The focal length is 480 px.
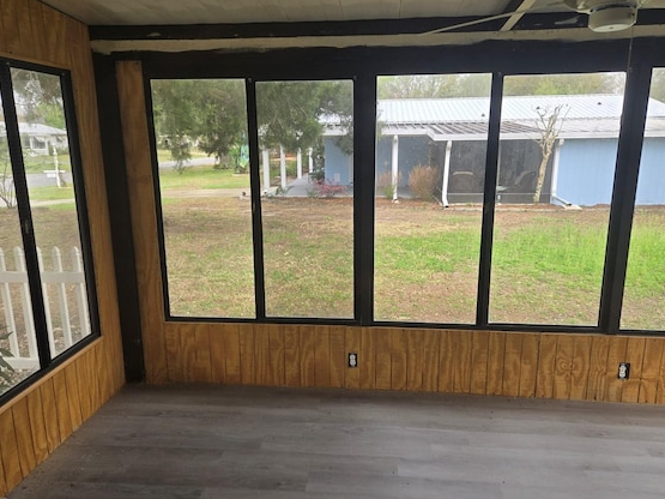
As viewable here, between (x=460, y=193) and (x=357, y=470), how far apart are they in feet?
6.11

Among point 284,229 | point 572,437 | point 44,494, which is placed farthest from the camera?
point 284,229

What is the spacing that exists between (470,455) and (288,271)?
168cm

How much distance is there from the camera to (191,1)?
2.68 metres

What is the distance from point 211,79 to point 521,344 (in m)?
2.80

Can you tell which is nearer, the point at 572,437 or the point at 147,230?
the point at 572,437

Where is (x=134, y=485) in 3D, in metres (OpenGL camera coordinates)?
(-1.04, -1.24, -2.48)

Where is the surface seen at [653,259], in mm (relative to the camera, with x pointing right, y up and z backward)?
(2106, -69, -3193)

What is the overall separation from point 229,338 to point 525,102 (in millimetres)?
2601

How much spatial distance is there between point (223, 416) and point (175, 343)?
760mm

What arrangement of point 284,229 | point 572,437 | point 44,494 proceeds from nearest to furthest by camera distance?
point 44,494 → point 572,437 → point 284,229

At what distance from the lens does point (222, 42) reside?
3.18 meters

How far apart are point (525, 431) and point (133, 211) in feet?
9.87

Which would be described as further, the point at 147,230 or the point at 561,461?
the point at 147,230

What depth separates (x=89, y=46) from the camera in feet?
10.4

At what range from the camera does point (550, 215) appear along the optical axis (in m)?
3.22

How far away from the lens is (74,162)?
304 centimetres

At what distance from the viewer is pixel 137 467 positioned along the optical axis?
8.62 feet

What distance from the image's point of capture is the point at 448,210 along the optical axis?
3.29 metres

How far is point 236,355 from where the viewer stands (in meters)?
3.57

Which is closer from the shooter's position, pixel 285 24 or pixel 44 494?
pixel 44 494

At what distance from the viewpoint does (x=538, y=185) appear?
319 centimetres

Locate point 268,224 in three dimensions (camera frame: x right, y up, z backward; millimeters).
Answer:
(-455, 174, -3426)
